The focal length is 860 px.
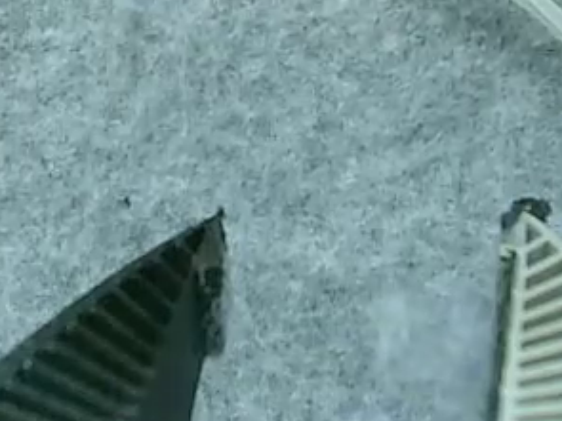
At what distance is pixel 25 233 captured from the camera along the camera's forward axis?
0.640 ft

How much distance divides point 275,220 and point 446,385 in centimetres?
4.9

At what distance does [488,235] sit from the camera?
0.599ft

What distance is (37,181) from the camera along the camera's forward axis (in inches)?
7.66

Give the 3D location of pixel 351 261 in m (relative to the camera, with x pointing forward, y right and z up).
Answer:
(0.186, 0.015, -0.011)

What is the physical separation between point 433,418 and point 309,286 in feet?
0.119

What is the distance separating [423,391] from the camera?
7.26 inches

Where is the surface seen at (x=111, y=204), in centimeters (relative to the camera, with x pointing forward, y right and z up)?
(19.2, -3.8, 0.1)

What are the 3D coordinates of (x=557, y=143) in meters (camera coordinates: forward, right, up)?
(0.181, 0.057, 0.014)

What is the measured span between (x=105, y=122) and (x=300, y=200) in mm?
47

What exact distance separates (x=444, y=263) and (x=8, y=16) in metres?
0.113

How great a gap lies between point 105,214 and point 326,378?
6.0 centimetres

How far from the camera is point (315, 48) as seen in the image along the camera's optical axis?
0.187 meters

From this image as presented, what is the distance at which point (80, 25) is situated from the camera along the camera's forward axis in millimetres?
193

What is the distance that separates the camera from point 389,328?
185 mm

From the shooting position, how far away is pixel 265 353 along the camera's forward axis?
7.41 inches

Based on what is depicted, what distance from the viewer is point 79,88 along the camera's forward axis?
0.193 meters

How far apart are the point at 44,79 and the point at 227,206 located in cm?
5.2
